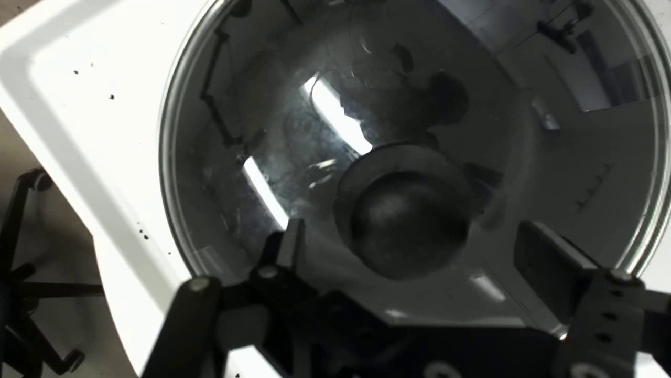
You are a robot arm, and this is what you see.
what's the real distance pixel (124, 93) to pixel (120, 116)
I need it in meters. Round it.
Approx. 0.02 meters

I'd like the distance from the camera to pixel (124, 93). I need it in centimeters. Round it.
Approx. 32 centimeters

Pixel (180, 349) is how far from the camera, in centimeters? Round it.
Approx. 8 centimeters

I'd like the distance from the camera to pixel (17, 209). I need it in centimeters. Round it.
Approx. 118 centimeters

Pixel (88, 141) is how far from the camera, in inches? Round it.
Approx. 13 inches

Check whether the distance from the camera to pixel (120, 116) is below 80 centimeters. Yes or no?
Yes

